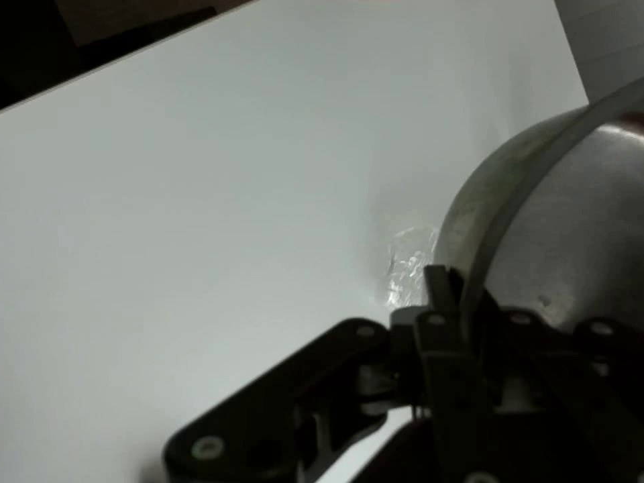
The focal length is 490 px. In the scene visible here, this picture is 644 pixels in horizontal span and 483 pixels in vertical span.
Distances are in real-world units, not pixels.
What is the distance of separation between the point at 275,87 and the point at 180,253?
0.474ft

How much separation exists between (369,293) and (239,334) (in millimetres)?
112

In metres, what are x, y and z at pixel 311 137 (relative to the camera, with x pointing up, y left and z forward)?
(0.082, 0.008, 0.392)

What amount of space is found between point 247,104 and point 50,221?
0.16m

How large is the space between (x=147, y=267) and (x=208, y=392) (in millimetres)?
105

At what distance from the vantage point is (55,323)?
0.35 meters

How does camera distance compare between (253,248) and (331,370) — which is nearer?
(331,370)

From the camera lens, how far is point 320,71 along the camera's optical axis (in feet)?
1.28

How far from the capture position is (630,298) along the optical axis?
0.656 ft

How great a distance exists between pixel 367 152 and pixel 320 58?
8.2 cm

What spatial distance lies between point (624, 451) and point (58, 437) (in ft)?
1.23

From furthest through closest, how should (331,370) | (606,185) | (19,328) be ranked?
(19,328) → (606,185) → (331,370)

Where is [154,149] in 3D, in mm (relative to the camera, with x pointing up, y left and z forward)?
(65, 118, 359)

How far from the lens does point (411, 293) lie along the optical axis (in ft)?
1.37

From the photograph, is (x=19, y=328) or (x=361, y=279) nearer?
(x=19, y=328)

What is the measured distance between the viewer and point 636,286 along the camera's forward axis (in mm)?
198

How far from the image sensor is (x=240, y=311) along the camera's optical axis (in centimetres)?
38.5

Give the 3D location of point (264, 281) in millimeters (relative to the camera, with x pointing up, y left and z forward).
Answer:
(-31, 44, 388)

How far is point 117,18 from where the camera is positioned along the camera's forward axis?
1.03m

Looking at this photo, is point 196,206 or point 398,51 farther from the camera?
point 398,51

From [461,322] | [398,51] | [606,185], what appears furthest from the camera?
[398,51]

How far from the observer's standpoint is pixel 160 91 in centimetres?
35.9

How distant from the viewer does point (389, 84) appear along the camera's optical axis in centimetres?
40.8
